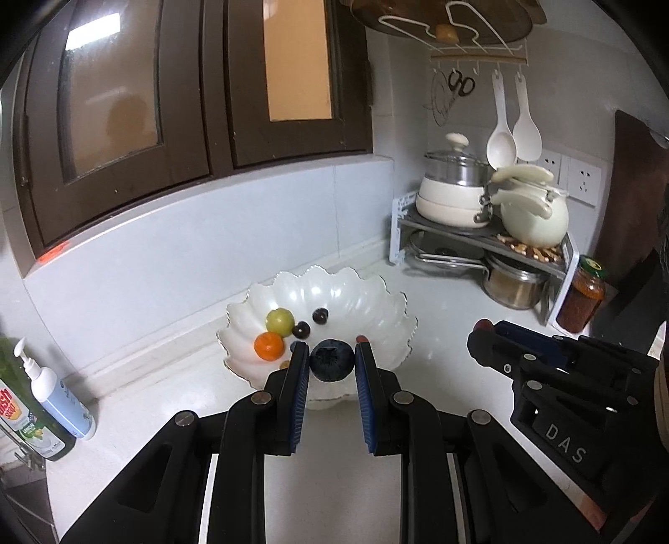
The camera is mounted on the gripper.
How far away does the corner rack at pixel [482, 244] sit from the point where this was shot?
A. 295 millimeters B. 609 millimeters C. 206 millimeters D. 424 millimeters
D
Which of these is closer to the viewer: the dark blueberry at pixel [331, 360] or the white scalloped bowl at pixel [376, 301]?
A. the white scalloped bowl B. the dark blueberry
B
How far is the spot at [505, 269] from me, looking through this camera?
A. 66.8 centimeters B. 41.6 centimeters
B
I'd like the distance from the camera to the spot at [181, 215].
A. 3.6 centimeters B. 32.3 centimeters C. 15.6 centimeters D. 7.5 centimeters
B
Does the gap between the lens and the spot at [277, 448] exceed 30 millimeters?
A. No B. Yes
B
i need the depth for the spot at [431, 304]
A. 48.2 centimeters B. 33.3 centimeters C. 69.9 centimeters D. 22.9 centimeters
A
